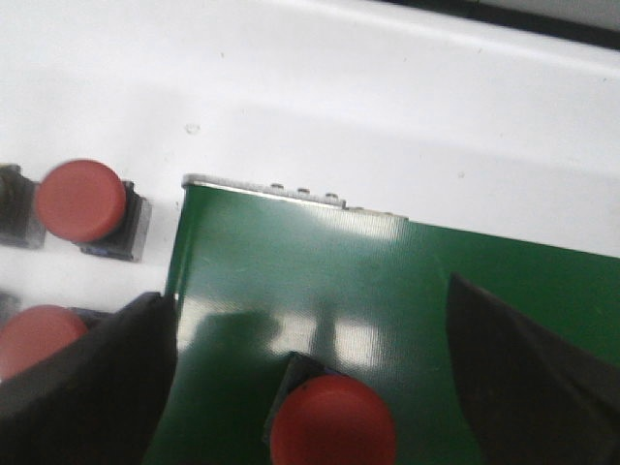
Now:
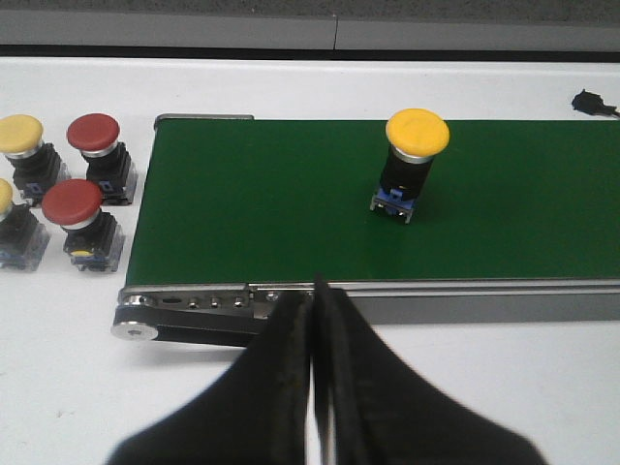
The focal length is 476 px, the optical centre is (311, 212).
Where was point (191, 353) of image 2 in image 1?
out of view
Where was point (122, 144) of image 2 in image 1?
[130, 183]
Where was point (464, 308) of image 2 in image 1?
out of view
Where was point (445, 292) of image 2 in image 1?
out of view
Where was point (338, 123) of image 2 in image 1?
[481, 233]
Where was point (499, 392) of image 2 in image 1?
out of view
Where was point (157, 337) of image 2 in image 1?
out of view
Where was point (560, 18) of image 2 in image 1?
out of view
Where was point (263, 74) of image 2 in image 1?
[359, 32]
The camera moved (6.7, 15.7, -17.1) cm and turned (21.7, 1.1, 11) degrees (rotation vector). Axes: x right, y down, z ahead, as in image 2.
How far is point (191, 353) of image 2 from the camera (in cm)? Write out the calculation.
In image 1: out of view, so can't triangulate
Depth: about 34.9 cm
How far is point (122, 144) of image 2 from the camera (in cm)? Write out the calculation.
In image 1: (130, 183)
Lens distortion: small
Without the rotation = (130, 183) rotated by (-21.7, -1.1, -11) degrees = (123, 408)
Parallax in y = 408 - 144 = 264 px
Pixels from centre = 408 - 212 = 196 px
Depth = (focal length * move down - pixels from centre * move ahead) / parallax = (476 * 15.7 - 196 * (-17.1)) / 264 = (7473.2 - (-3351.6)) / 264 = 10824.8 / 264 = 41.0 cm
